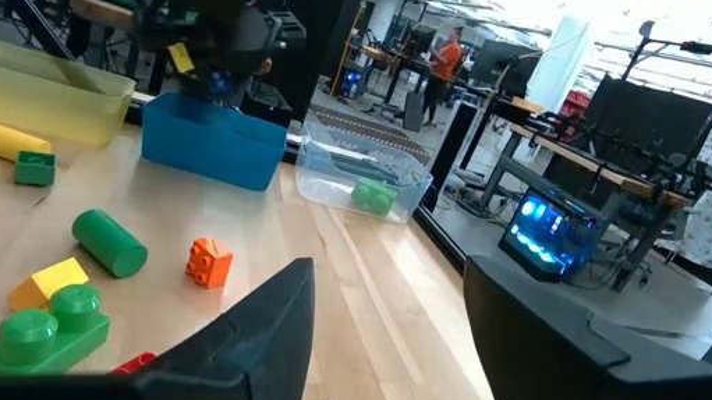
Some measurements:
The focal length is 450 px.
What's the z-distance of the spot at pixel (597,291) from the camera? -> 3.4 meters
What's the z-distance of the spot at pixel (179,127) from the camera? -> 0.6 meters
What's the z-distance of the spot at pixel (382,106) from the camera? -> 5.0 meters
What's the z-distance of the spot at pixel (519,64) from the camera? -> 4.0 meters
